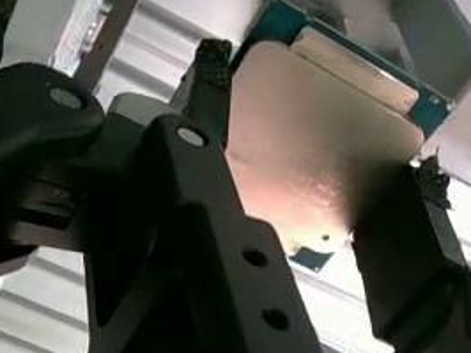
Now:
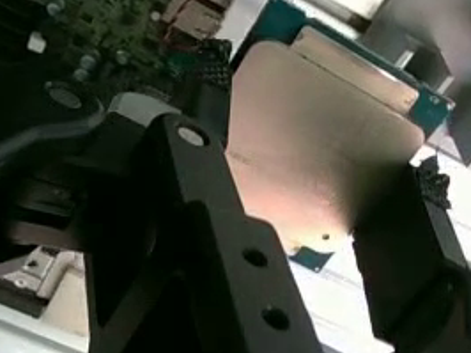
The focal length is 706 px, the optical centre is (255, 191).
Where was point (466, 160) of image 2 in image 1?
hidden
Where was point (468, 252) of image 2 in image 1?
hidden
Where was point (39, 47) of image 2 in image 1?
out of view
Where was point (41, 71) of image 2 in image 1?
on the gripper
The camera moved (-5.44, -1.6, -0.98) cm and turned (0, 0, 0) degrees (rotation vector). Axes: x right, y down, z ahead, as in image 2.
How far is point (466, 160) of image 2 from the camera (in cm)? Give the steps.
Match in image 1: hidden, so can't triangulate
Estimated depth ≈ 39.1 cm
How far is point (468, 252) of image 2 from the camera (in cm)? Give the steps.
Match in image 1: hidden, so can't triangulate
Estimated depth ≈ 47.6 cm
